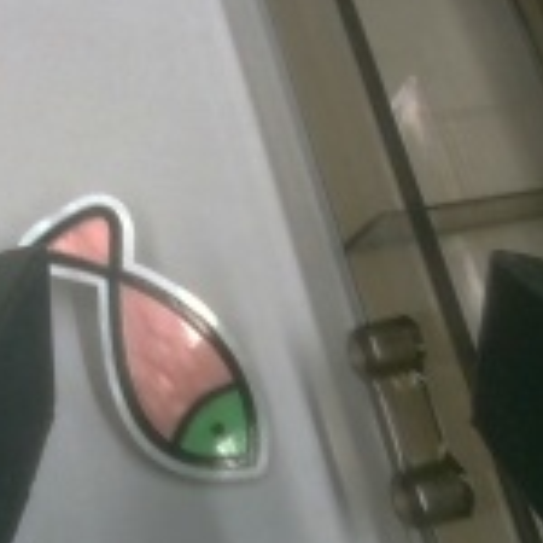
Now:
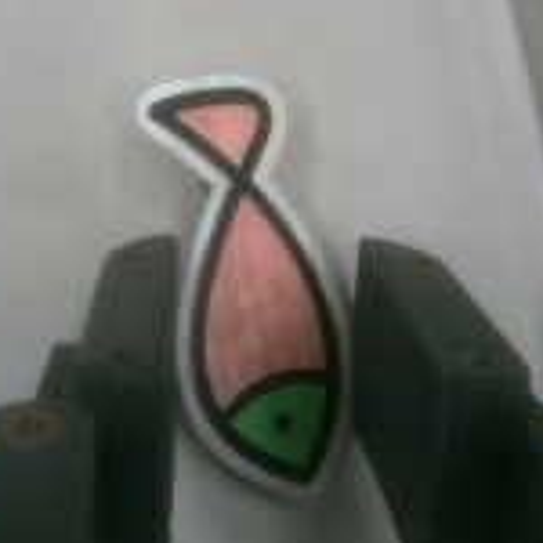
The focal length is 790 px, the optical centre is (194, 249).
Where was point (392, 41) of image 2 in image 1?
[172, 135]
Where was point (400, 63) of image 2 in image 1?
[178, 151]
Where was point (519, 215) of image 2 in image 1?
[267, 261]
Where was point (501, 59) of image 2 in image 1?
[250, 151]
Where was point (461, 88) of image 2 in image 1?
[223, 171]
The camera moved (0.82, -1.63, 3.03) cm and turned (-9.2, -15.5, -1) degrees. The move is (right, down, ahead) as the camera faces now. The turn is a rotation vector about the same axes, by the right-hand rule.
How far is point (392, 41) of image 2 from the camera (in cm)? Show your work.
Same point in image 1: (172, 135)
Lens distortion: small
With the camera's turn undone = (172, 135) rotated by (9.2, 15.5, 1) degrees = (397, -4)
Parallax in y = -4 - 41 = -45 px
Pixels from centre = -4 - 249 = -253 px
Depth = (focal length * move down - pixels from centre * move ahead) / parallax = (790 * (-1.63) - (-253) * 3.03) / (-45) = (-1287.7 - (-766.59)) / (-45) = -521.11 / (-45) = 11.6 cm
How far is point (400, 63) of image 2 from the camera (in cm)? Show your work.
Same point in image 1: (178, 151)
Lens distortion: small
With the camera's turn undone = (178, 151) rotated by (9.2, 15.5, 1) degrees = (403, 14)
Parallax in y = 14 - 63 = -49 px
Pixels from centre = 14 - 249 = -235 px
Depth = (focal length * move down - pixels from centre * move ahead) / parallax = (790 * (-1.63) - (-235) * 3.03) / (-49) = (-1287.7 - (-712.05)) / (-49) = -575.65 / (-49) = 11.7 cm
